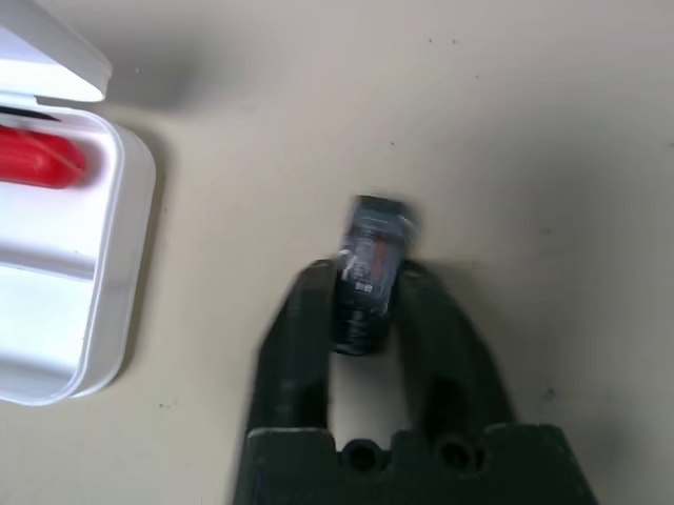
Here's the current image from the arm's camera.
Give me the range from the camera to the tiny black-grey block seen at column 371, row 253.
112 millimetres
Depth to the surface at column 592, row 141, please.
120 millimetres
What is the distance between the camera and the surface at column 131, row 334?
134 millimetres
